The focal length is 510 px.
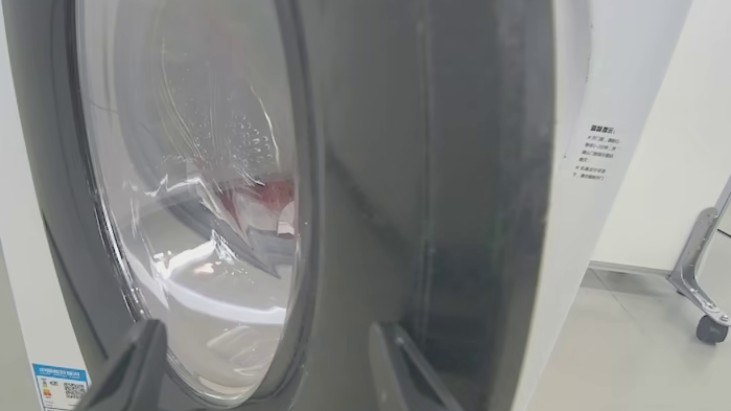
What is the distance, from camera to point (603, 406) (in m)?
0.869

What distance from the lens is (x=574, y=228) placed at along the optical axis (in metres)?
0.496

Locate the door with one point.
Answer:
[380, 146]

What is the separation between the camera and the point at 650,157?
45.02 inches

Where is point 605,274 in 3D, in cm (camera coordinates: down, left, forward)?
(18.0, -59.7, 137.9)

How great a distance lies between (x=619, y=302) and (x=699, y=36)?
560 millimetres

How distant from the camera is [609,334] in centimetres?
110.3

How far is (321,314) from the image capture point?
124 millimetres

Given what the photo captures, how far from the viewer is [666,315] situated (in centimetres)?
123.2

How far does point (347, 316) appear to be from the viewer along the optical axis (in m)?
0.117

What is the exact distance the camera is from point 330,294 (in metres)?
0.120

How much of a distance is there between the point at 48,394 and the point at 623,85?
2.191ft

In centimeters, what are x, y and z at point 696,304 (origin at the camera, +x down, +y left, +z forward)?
(21.7, -70.2, 118.1)

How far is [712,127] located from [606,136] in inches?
32.22
